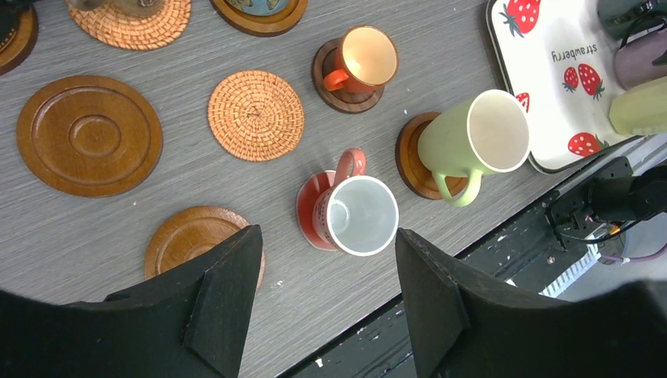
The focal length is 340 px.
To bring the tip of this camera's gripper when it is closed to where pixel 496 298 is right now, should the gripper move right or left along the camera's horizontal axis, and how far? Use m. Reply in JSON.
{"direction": "right", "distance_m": 0.036}

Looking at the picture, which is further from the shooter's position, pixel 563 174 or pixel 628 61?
pixel 628 61

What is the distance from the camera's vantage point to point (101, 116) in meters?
0.304

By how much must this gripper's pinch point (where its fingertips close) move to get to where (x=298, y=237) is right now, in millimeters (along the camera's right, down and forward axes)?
(-34, 32, 213)

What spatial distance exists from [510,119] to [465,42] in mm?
174

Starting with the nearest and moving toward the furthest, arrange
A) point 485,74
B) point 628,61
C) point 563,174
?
point 485,74 → point 563,174 → point 628,61

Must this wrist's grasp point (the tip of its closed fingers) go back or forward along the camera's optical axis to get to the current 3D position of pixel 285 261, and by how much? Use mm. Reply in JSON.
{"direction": "forward", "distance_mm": 207}

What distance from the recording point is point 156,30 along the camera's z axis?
0.327 m

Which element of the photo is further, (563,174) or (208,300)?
(563,174)

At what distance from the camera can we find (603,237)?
0.517m

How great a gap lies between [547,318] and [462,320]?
0.092 ft

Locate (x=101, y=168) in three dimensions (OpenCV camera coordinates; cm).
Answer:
(-20.6, -1.9, 30.0)

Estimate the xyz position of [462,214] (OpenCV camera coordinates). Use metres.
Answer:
(0.166, 0.032, 0.438)

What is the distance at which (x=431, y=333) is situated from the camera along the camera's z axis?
0.095 metres

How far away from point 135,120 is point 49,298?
6.66 inches

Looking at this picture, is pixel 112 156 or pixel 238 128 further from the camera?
pixel 238 128

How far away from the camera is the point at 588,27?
55.0 centimetres

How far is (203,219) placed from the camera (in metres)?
0.324

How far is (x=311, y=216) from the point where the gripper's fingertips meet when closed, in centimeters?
21.2

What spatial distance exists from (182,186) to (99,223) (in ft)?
0.251

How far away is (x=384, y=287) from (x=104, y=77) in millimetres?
353

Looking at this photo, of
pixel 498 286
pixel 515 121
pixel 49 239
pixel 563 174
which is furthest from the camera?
pixel 563 174

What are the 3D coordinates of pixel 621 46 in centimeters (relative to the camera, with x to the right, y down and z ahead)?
(47.5, -23.7, 55.4)

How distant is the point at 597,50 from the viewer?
1.819 feet

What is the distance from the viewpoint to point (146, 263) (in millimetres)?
304

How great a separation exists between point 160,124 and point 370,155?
0.736 ft

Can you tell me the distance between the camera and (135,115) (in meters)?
0.312
